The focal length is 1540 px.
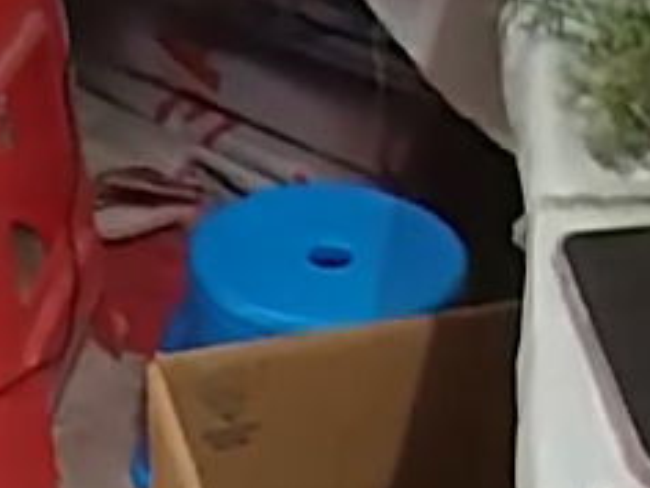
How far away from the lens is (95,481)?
1375mm

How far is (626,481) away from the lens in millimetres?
516

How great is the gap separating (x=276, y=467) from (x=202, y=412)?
5.5cm

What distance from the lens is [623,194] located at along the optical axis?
2.262 feet

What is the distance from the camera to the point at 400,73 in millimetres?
1741

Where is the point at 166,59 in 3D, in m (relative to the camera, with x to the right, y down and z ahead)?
(-0.183, -0.214, 1.777)

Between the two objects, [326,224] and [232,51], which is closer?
[326,224]

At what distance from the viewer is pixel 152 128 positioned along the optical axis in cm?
179.2

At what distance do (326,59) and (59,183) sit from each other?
477mm

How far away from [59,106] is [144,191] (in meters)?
0.353

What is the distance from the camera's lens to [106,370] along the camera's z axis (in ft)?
5.058

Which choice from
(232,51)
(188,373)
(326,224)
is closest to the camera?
(188,373)

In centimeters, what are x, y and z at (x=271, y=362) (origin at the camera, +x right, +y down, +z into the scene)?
(-2.9, 6.5, 84.5)

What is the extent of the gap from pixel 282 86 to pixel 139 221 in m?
0.220

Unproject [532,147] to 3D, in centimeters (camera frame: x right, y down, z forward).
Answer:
(10.0, -4.6, 73.2)

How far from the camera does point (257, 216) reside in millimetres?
1380

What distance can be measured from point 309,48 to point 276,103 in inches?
5.21

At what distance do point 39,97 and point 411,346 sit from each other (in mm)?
618

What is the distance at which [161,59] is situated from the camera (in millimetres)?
1777

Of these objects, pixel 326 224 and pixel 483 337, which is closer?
pixel 483 337

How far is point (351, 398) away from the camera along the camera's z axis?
2.774ft

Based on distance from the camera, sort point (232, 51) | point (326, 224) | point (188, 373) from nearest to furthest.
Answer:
point (188, 373) < point (326, 224) < point (232, 51)
